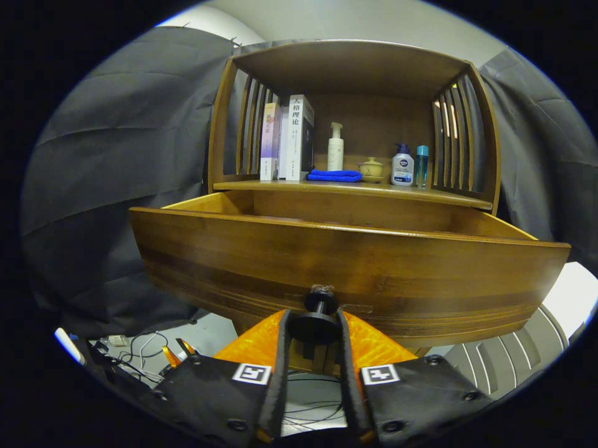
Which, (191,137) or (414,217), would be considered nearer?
(414,217)

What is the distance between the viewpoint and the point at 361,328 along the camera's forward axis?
0.331ft

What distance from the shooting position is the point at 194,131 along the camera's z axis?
0.81 m

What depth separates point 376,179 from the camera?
528 millimetres

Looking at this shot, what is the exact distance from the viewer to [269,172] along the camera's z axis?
19.18 inches

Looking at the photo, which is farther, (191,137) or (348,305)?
(191,137)

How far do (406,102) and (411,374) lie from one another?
773 millimetres

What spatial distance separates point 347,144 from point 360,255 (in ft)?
1.93

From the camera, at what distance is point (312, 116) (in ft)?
1.82

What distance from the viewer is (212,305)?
19.7cm

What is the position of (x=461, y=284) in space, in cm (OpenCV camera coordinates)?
(12.3, 5.2, 11.3)

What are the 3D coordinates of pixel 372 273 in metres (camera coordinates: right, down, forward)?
(0.050, 0.039, 0.131)

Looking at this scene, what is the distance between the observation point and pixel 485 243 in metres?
0.10

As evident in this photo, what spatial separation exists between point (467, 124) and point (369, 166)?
1.003 feet

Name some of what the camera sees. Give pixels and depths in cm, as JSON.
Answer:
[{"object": "folded blue cloth", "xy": [334, 176], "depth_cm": 49.2}, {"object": "countertop", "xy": [451, 196], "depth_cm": 28.1}, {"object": "small ceramic pot", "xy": [371, 169], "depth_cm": 52.1}, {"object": "white pump bottle", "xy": [336, 148], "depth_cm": 52.4}, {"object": "white-and-blue bottle", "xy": [402, 167], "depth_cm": 49.4}]

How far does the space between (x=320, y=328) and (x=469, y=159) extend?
473 millimetres

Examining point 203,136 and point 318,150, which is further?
point 203,136

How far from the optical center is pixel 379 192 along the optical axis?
30.1 centimetres
